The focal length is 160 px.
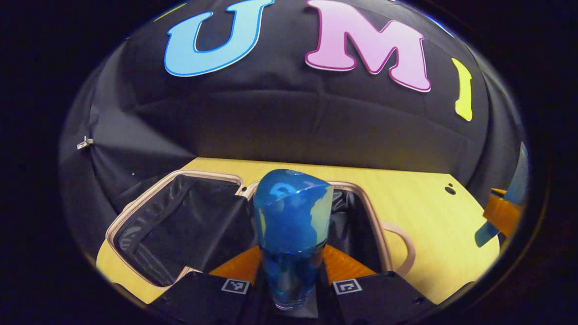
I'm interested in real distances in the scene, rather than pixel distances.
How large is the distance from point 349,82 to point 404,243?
0.430 metres

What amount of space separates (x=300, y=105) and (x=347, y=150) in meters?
0.212

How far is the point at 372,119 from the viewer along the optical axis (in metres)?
0.374

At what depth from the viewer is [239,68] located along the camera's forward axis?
1.001ft

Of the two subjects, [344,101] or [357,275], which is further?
[344,101]

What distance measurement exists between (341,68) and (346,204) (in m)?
0.347

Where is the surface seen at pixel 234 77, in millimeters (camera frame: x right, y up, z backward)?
(-136, 239, -323)

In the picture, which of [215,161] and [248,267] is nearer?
[248,267]

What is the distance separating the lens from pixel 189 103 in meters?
0.380

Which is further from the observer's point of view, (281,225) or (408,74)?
(408,74)

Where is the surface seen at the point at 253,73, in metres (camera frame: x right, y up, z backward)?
(-0.088, 0.240, -0.317)

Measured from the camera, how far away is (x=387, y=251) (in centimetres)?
14.7

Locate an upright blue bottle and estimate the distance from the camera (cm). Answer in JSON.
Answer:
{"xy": [292, 222], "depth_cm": 8.5}

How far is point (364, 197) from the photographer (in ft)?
0.858

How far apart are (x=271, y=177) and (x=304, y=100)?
1.065 feet

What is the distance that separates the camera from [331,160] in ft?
1.675

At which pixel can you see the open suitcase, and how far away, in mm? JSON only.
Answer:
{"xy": [185, 222], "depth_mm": 221}

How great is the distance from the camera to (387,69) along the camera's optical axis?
10.72 inches

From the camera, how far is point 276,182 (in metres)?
0.092
